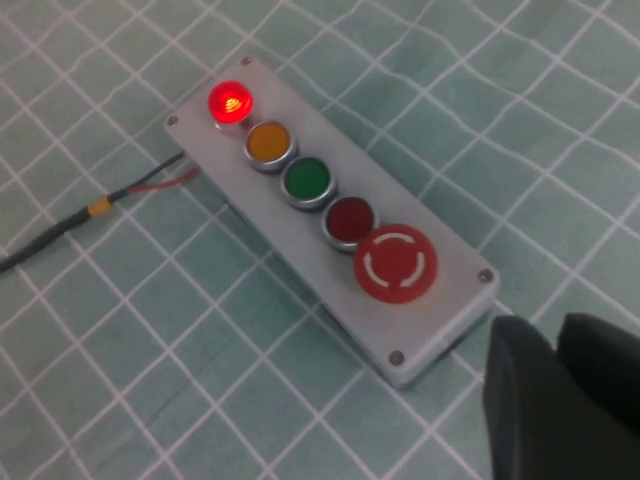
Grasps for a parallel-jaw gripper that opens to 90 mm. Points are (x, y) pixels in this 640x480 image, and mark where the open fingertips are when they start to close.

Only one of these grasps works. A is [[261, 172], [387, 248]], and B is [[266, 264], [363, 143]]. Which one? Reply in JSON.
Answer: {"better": "B", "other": "too_narrow"}

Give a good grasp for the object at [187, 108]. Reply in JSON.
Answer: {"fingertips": [[260, 260], [381, 156]]}

